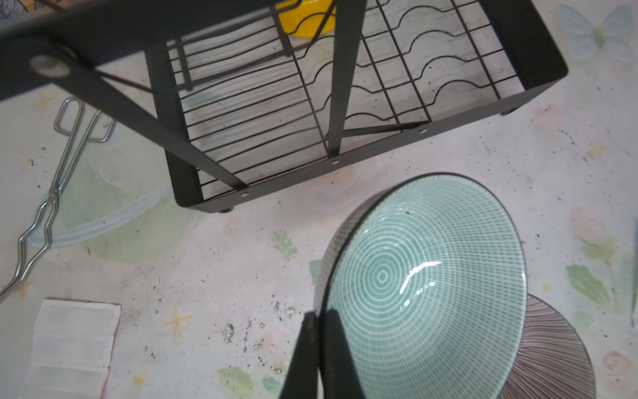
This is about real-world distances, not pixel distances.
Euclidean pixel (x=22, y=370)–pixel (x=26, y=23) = 39.5 cm
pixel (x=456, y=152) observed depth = 31.0 cm
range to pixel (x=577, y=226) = 29.5 cm
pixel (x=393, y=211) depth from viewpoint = 13.7 cm
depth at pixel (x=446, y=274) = 14.9 cm
